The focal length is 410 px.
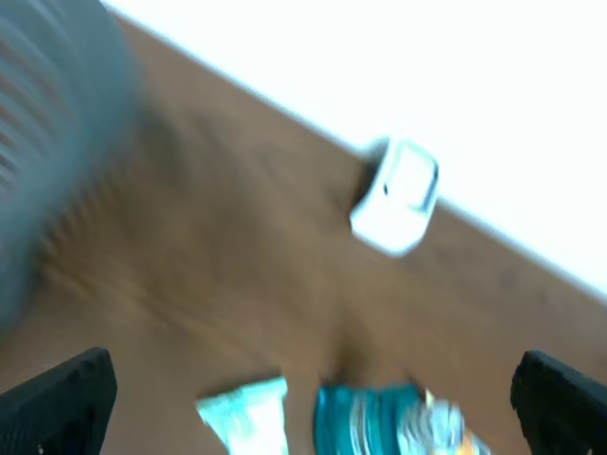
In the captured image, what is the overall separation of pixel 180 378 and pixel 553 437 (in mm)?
361

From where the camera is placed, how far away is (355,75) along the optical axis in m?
0.525

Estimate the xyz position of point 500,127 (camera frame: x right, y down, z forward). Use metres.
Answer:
(0.260, -0.133, 0.536)

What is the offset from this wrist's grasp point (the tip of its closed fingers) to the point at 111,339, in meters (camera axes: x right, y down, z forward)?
(-0.173, 0.067, 0.276)

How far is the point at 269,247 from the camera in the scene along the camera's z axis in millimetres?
490

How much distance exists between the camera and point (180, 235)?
0.443m

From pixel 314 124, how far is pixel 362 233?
17.9 centimetres

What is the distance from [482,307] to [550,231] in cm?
18.7

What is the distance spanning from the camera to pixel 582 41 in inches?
16.92

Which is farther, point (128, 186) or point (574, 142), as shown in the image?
point (574, 142)

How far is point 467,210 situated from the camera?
678mm

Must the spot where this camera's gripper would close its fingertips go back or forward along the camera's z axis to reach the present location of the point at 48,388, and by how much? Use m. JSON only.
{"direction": "back", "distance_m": 0.019}

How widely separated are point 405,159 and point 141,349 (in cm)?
38.8

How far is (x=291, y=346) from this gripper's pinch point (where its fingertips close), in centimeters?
36.7

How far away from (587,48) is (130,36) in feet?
1.765

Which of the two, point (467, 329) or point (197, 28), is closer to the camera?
point (197, 28)

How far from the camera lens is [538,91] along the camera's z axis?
487 mm

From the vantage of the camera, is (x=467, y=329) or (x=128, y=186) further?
(x=467, y=329)

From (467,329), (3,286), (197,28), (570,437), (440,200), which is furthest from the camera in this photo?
(440,200)

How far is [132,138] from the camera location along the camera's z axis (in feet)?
1.528

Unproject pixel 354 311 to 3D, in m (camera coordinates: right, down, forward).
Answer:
(0.064, 0.104, 0.508)

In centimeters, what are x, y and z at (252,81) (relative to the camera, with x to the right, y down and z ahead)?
(-7.1, -20.2, 56.9)

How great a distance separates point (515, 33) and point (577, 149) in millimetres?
198

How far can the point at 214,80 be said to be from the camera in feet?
1.835

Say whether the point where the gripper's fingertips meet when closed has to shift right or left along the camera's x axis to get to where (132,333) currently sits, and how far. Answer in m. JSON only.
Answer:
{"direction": "left", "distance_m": 0.159}

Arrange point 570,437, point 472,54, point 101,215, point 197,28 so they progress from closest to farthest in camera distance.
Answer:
point 570,437
point 101,215
point 472,54
point 197,28

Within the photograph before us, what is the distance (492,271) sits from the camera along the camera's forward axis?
26.43 inches
